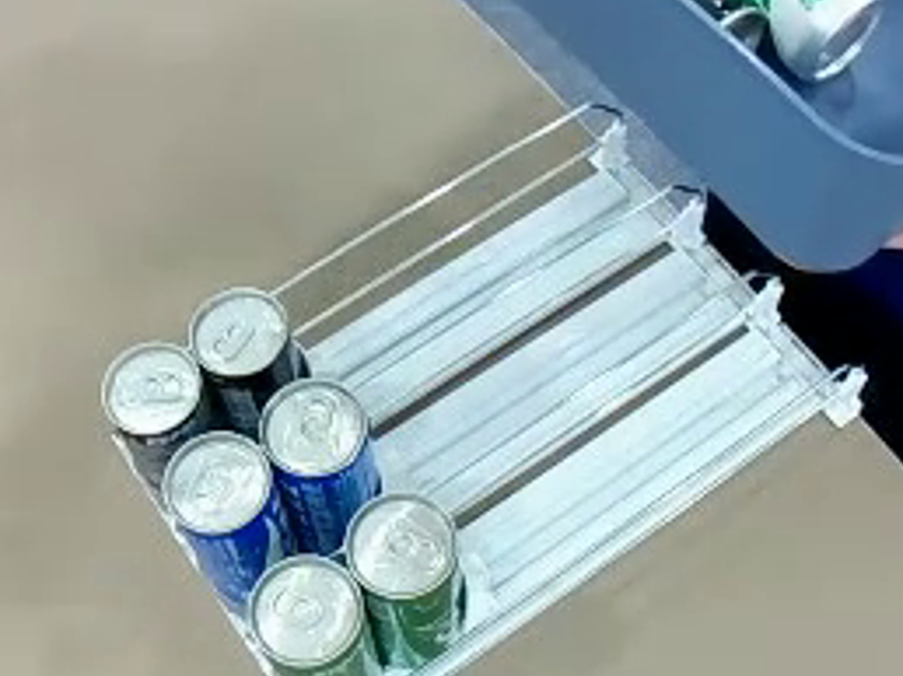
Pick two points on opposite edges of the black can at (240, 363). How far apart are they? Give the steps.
Physical span ~ 4.8 cm
Edge pixels: (208, 378), (294, 340)
Span in the image = sqrt((294 - 208)**2 + (378 - 340)**2) = 94 px
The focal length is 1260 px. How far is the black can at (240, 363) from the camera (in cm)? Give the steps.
Depth = focal length * physical span / span in the image = 1260 * 4.8 / 94 = 64.3 cm
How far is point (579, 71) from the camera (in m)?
2.010
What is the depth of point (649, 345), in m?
0.767
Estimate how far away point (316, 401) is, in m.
0.598
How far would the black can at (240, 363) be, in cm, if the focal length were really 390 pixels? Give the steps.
Depth = focal length * physical span / span in the image = 390 * 4.8 / 94 = 19.9 cm
